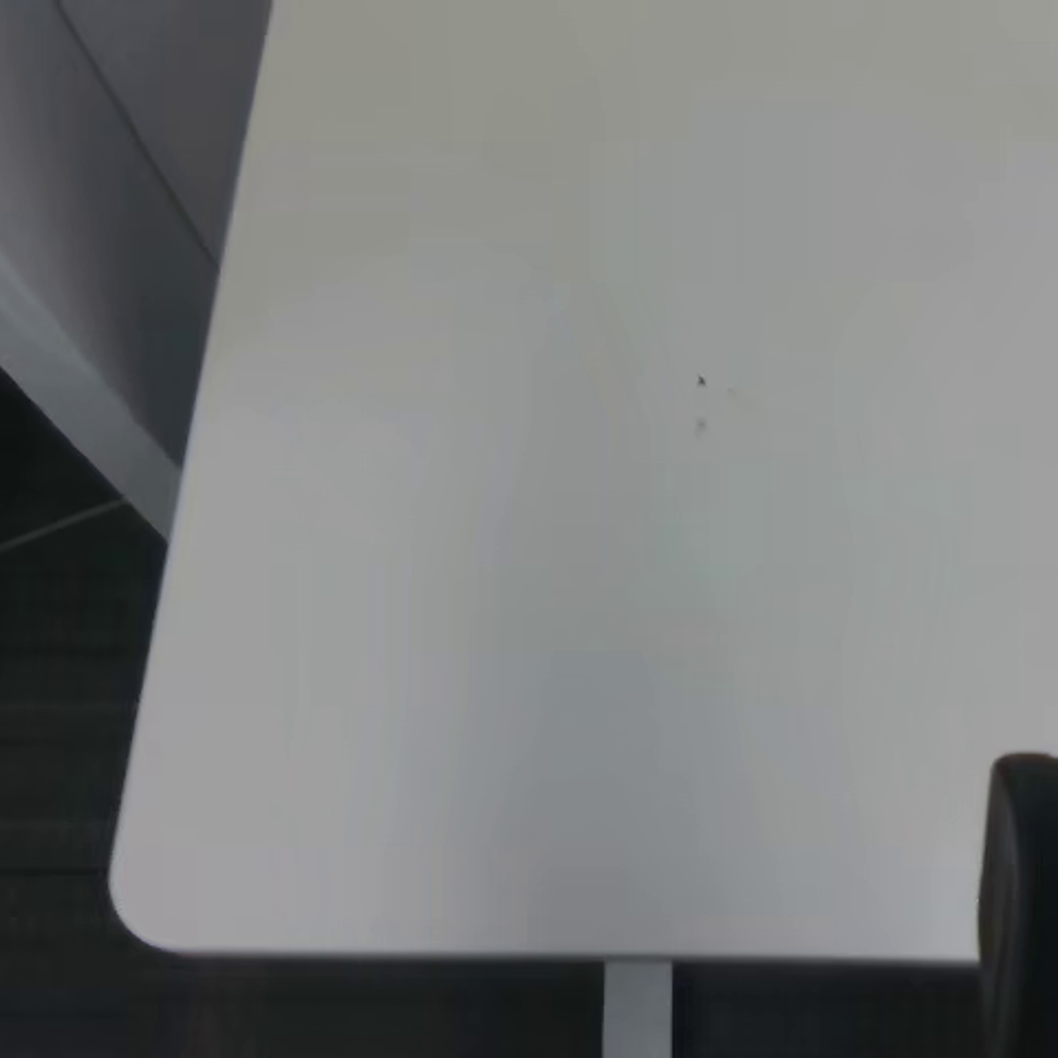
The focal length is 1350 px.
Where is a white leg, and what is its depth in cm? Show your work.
Pixel: (635, 986)
Edges: (605, 1009), (671, 1009)
Span in the image = 671 − 605 = 66 px
Actual span ≈ 5.8 cm
Distance from the camera = focal length × actual span / span in the image = 1350 × 5.8 / 66 = 118.6 cm
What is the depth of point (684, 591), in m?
0.530
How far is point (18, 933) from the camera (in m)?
1.270
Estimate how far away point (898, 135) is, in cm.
61.6
